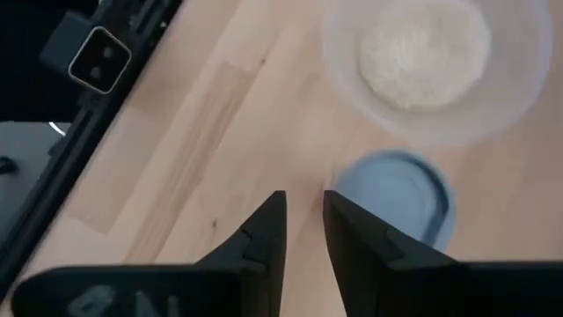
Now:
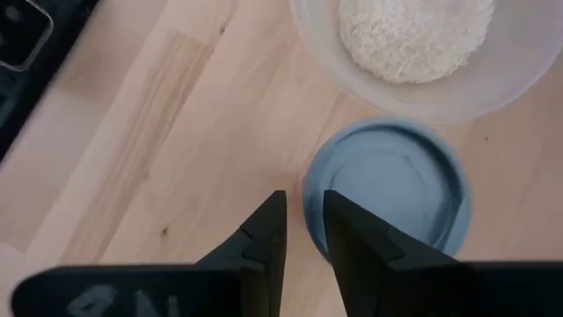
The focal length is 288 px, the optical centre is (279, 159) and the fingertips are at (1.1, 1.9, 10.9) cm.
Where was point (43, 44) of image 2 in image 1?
[123, 71]
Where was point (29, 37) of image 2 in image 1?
[116, 68]
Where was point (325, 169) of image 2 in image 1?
[348, 186]
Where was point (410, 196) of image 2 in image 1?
[410, 206]
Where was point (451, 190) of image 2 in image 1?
[442, 206]
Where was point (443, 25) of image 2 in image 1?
[446, 63]
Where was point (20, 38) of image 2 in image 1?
[110, 69]
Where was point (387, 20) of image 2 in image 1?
[400, 58]
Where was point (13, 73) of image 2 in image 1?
[101, 94]
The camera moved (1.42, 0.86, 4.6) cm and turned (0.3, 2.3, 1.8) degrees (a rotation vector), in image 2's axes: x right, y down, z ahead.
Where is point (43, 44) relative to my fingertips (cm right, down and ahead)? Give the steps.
Match in image 1: (123, 71)
Lens distortion: small
Without the rotation = (123, 71) rotated by (-0.3, -2.3, -1.8) degrees = (105, 76)
Parallax in x = 105 - 43 = 62 px
Pixels from centre = 105 - 279 = -174 px
Depth = (focal length * move right - pixels from centre * move ahead) / parallax = (288 * 1.42 - (-174) * 4.6) / 62 = (408.96 - (-800.4)) / 62 = 1209.36 / 62 = 19.5 cm
Right of the camera: about -16.2 cm
Down from the camera: about -7.9 cm
Offset = (right, down, depth) - fingertips = (-16.2, -7.9, 19.5) - (1.1, 1.9, 10.9) = (-17.3, -9.8, 8.6) cm
If I closed now, would that point be between the fingertips? no
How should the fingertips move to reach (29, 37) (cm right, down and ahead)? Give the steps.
Match in image 1: (116, 68)
Lens distortion: small
Without the rotation = (116, 68) rotated by (-0.3, -2.3, -1.8) degrees = (98, 73)
Parallax in x = 98 - 29 = 69 px
Pixels from centre = 98 - 279 = -181 px
Depth = (focal length * move right - pixels from centre * move ahead) / parallax = (288 * 1.42 - (-181) * 4.6) / 69 = (408.96 - (-832.6)) / 69 = 1241.56 / 69 = 18.0 cm
Right of the camera: about -15.8 cm
Down from the camera: about -7.7 cm
Offset = (right, down, depth) - fingertips = (-15.8, -7.7, 18.0) - (1.1, 1.9, 10.9) = (-16.9, -9.6, 7.1) cm
If I closed now, would that point be between the fingertips? no
